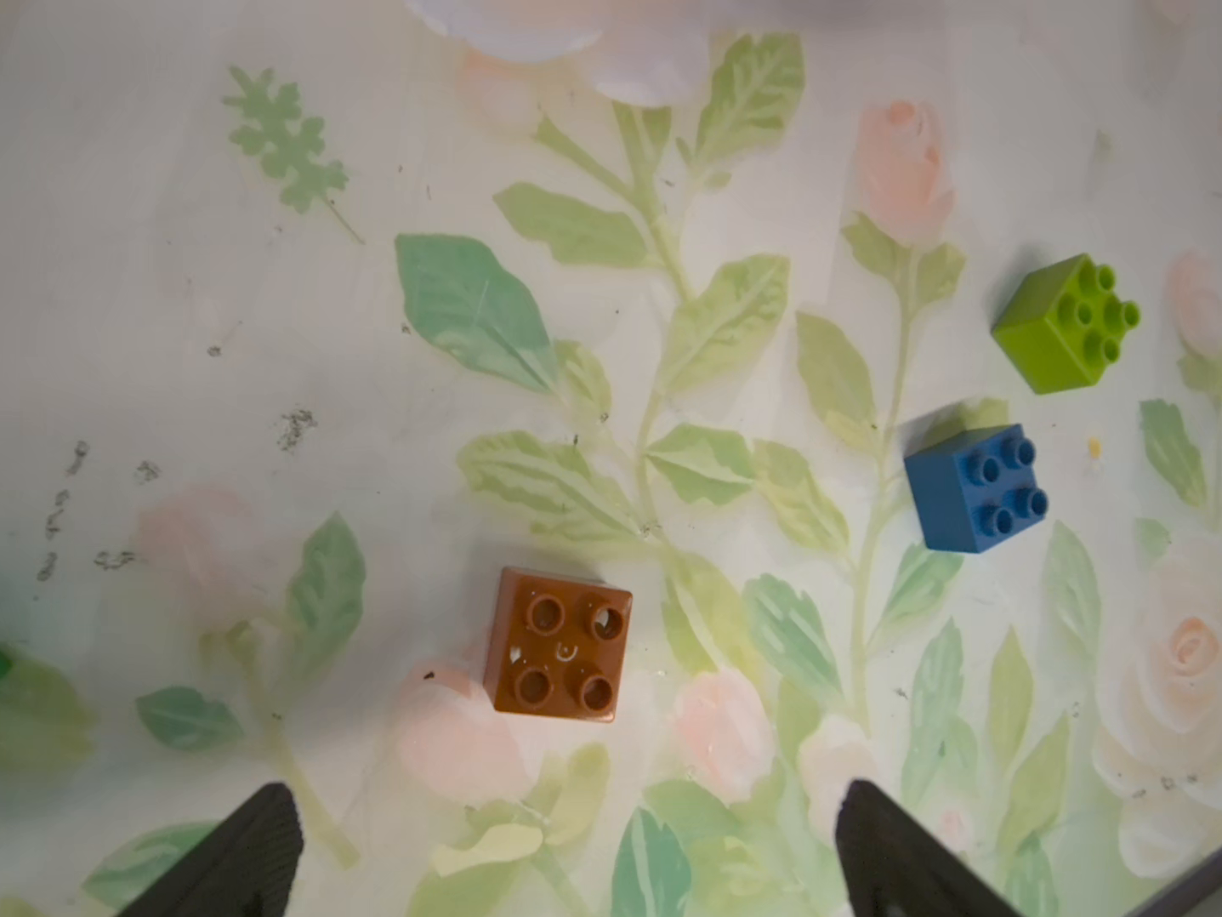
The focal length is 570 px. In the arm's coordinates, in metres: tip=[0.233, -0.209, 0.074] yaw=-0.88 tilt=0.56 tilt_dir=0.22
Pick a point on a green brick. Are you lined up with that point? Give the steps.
Green brick: pixel (1064, 324)
Spot straight below the gripper: (523, 721)
Gap right in the picture: about 0.189 m
Gap up in the picture: about 0.107 m
Picture right, in the arm's axes = (cos(yaw), sin(yaw)) = (cos(-0.88), sin(-0.88)) = (0.637, -0.771)
Picture up, in the arm's axes = (-sin(yaw), cos(yaw)) = (0.771, 0.637)
Move = gap right * picture right + gap up * picture up = 0.189 * (0.637, -0.771) + 0.107 * (0.771, 0.637) = (0.203, -0.078) m
Goal = tip + move = (0.233, -0.209) + (0.203, -0.078) = (0.436, -0.287) m
Distance to move = sqrt(0.203^2 + (-0.078)^2) = 0.217 m
Lined up (within 0.02 m)? 0.217 >= 0.02, so no
